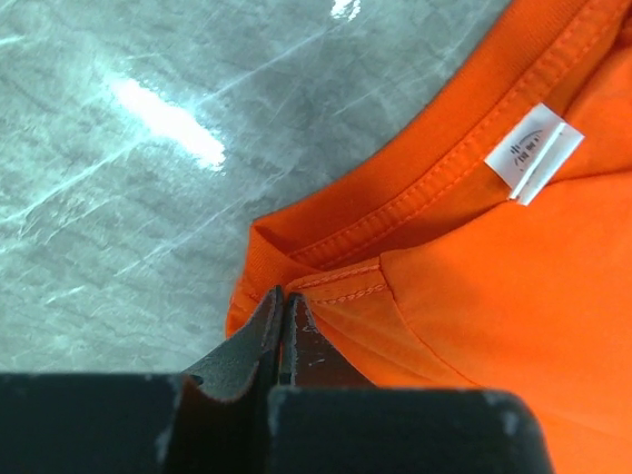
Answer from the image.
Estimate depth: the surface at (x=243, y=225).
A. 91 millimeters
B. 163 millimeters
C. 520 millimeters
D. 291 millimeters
B
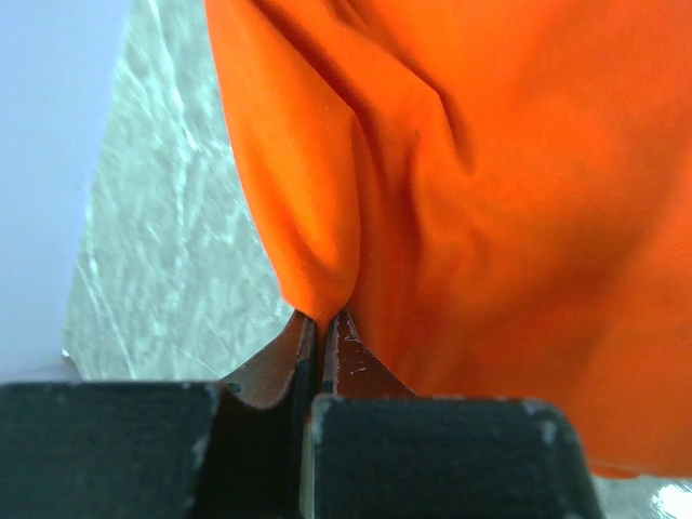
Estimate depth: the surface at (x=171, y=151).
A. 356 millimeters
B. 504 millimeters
A
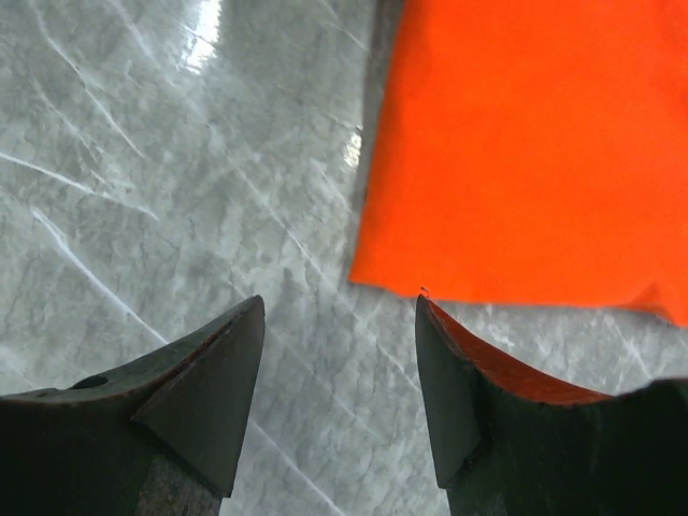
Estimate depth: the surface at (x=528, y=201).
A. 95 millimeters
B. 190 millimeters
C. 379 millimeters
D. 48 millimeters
B
